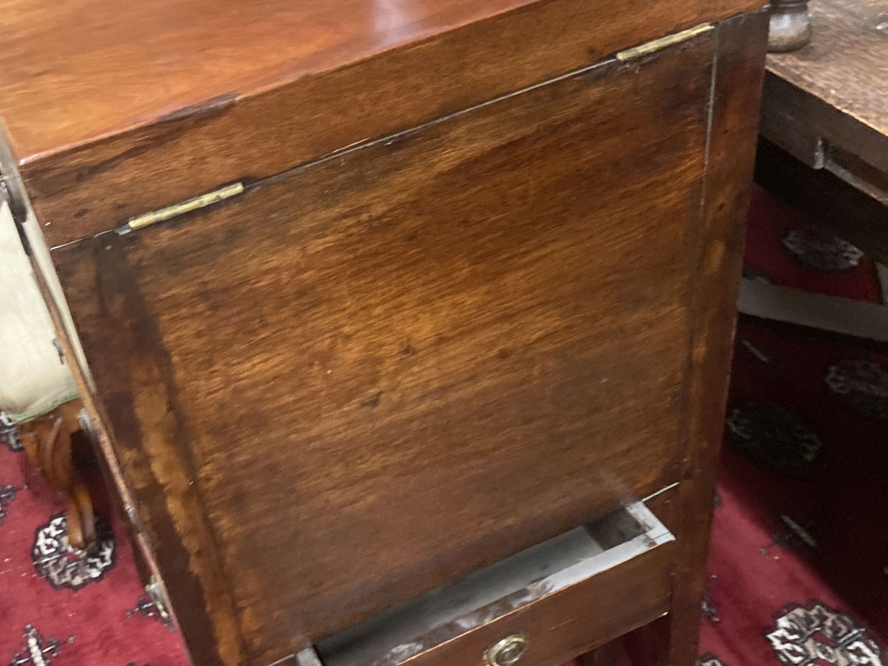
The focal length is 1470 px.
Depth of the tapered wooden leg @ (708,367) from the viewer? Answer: 1.152 m
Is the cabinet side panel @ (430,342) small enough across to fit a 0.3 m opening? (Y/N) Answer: N
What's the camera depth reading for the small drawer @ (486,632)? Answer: 1.165 m
